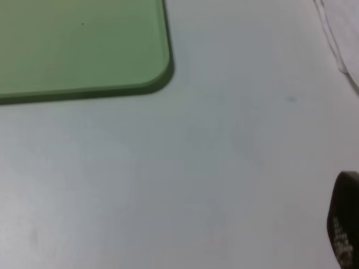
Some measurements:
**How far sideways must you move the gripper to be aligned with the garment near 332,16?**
right: 19 centimeters

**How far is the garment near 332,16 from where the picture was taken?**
42 centimeters

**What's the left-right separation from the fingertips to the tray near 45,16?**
left: 11 centimeters

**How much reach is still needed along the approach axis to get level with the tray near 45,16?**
33 centimeters

